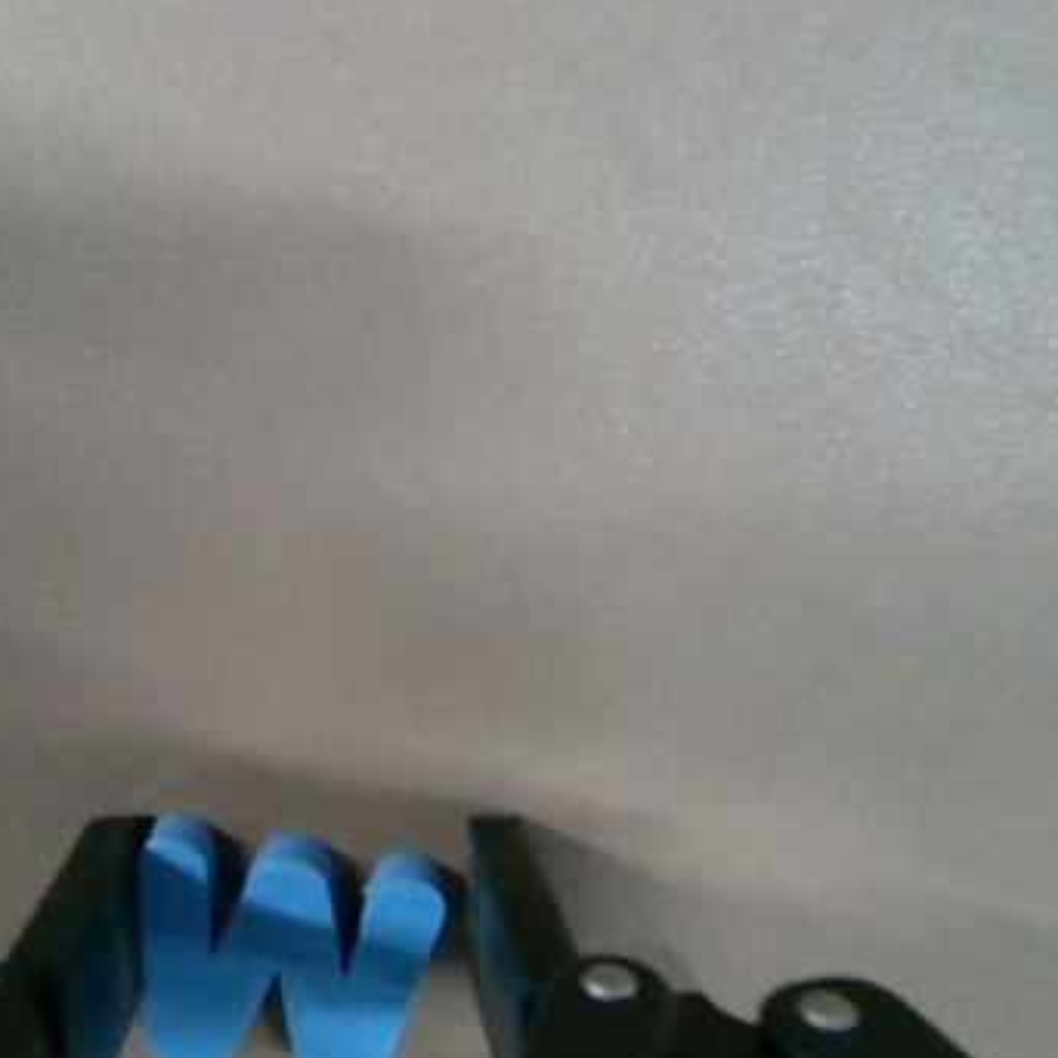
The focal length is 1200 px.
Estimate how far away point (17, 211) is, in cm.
14.4
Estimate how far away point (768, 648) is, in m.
0.148
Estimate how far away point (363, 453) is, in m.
0.146
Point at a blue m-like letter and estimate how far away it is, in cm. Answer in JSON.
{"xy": [211, 972], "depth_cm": 14.8}
